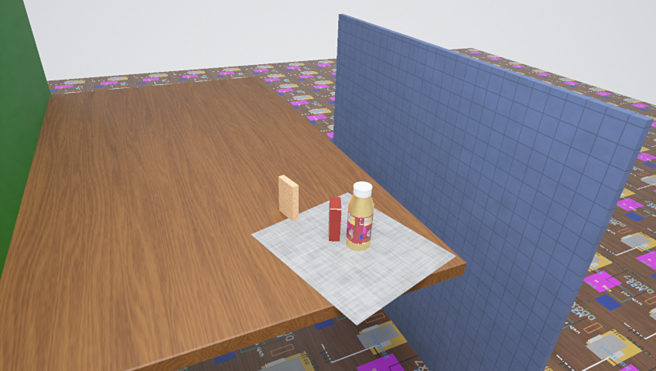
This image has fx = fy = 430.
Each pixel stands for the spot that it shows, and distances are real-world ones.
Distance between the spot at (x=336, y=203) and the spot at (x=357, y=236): 6.7 cm
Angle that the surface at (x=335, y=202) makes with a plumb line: 90°
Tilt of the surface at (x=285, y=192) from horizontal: 90°
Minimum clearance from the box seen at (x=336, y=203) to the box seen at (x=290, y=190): 6.2 cm
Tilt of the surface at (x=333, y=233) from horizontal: 90°
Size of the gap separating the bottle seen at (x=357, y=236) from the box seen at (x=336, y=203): 1.1 cm
